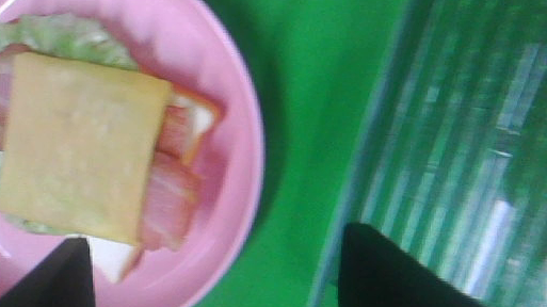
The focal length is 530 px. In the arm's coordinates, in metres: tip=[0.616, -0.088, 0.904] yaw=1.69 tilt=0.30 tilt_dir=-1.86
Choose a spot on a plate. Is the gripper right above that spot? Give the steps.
Plate: pixel (184, 22)
Where the gripper would land: (286, 115)
Gap right in the picture ~ -0.053 m
Gap up in the picture ~ 0.047 m
Picture right, in the arm's axes = (cos(yaw), sin(yaw)) = (cos(1.69), sin(1.69)) = (-0.119, 0.993)
Picture up, in the arm's axes = (-sin(yaw), cos(yaw)) = (-0.993, -0.119)
Move = gap right * picture right + gap up * picture up = -0.053 * (-0.119, 0.993) + 0.047 * (-0.993, -0.119) = (-0.040, -0.058) m
New position = tip + move = (0.616, -0.088) + (-0.040, -0.058) = (0.576, -0.146) m
Length of the move = sqrt((-0.040)**2 + (-0.058)**2) = 0.070 m
Lined up (within 0.02 m)? 0.070 >= 0.02, so no
